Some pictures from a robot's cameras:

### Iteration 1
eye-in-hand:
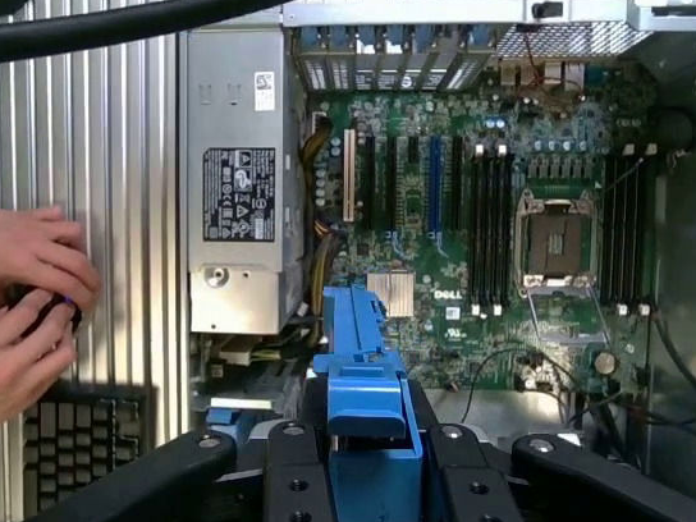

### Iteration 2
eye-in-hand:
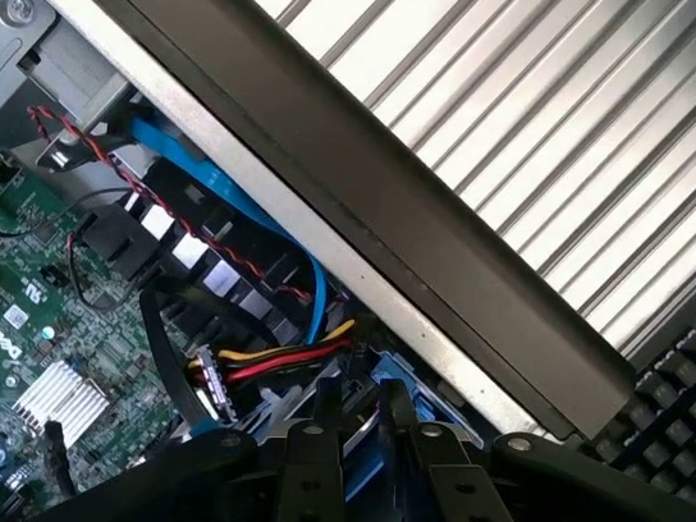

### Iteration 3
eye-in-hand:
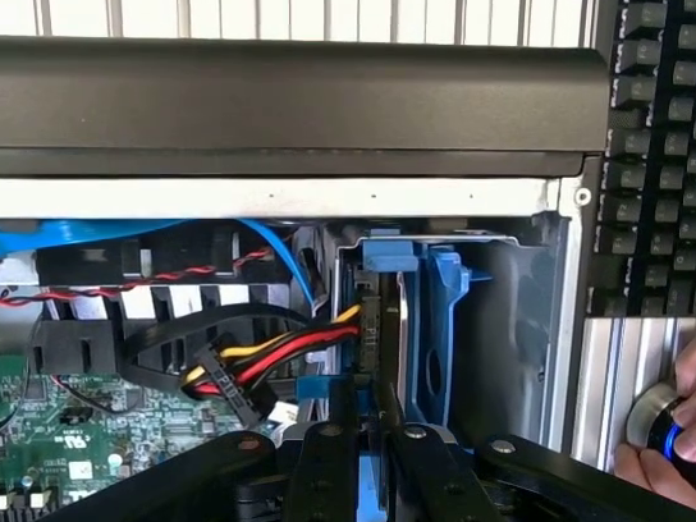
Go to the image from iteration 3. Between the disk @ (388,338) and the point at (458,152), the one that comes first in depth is the point at (458,152).
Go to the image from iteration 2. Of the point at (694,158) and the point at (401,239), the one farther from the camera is the point at (694,158).
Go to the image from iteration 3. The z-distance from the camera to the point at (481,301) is 22 cm.
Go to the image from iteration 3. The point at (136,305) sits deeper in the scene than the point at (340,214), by 7 cm.
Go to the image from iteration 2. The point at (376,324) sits 17 cm from the camera.
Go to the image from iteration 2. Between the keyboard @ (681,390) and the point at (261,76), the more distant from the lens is the keyboard @ (681,390).
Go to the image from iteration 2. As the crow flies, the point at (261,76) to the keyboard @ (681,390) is 32 cm.
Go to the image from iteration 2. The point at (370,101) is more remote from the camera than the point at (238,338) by 9 cm.
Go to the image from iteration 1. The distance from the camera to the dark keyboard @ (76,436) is 50 cm.
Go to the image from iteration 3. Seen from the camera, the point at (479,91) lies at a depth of 14 cm.
